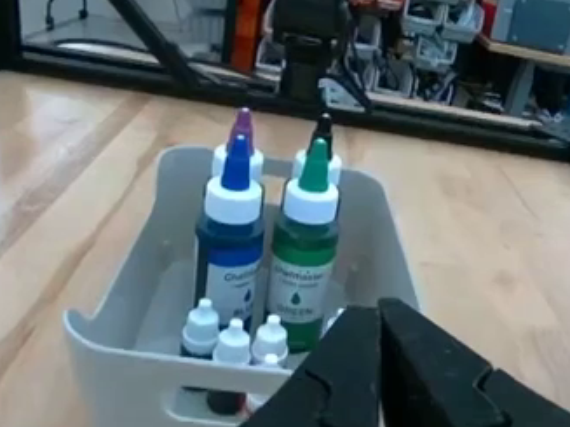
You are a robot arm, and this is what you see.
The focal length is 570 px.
range to the green bottle near x=305, y=246 ... 28.9 cm
the surface at x=96, y=332 distance from lens ... 24.6 cm
the blue bottle near x=232, y=237 depth from viewpoint ... 28.0 cm
the surface at x=28, y=398 vs the surface at x=70, y=2 nearer ... The surface at x=28, y=398
straight-line distance the blue bottle near x=232, y=237 to the surface at x=201, y=107 ... 44.1 cm
camera proximity the surface at x=511, y=75 vs the surface at x=88, y=274 ... The surface at x=88, y=274
the surface at x=201, y=107 range from camera ... 69.2 cm
